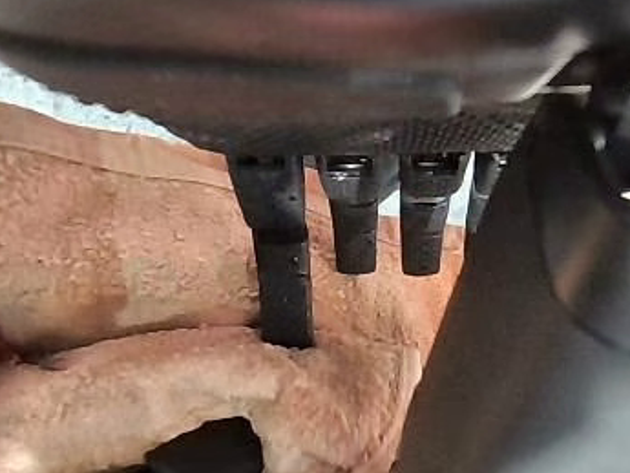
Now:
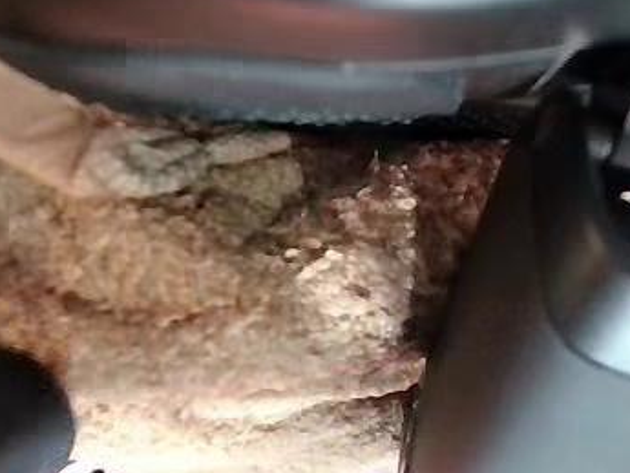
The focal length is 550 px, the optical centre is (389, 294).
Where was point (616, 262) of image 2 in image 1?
on the gripper
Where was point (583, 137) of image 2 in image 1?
on the gripper
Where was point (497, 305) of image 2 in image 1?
on the gripper
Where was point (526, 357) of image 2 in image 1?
on the gripper
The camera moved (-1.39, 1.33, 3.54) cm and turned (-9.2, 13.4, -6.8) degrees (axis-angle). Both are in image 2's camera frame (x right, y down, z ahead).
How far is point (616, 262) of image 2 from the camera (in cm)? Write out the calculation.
Match in image 1: it moves with the camera, so can't triangulate
Estimated depth ≈ 5.2 cm
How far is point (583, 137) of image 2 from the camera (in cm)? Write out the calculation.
Match in image 1: it moves with the camera, so can't triangulate
Estimated depth ≈ 5.6 cm
